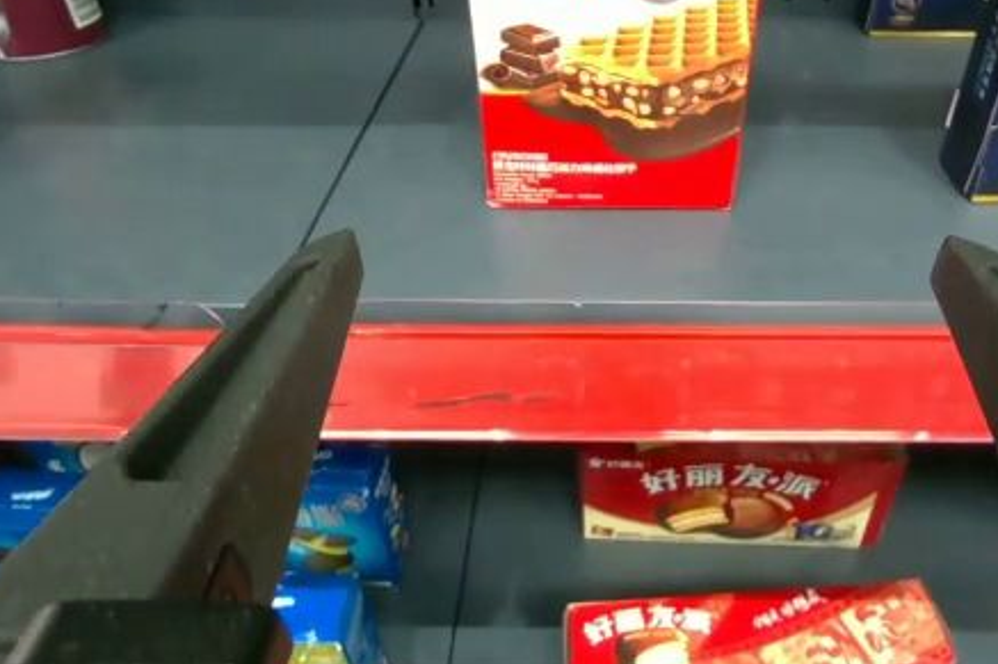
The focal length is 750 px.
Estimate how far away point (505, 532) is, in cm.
62.3
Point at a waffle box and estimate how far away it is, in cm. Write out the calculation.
Position in the image: (613, 30)
Edge pixels: (473, 39), (754, 39)
Size in the image = 754 - 473 = 281 px
Actual size ≈ 9.5 cm
Depth = focal length × actual size / size in the image = 750 × 9.5 / 281 = 25.4 cm
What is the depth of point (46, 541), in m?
0.065
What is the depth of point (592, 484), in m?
0.587
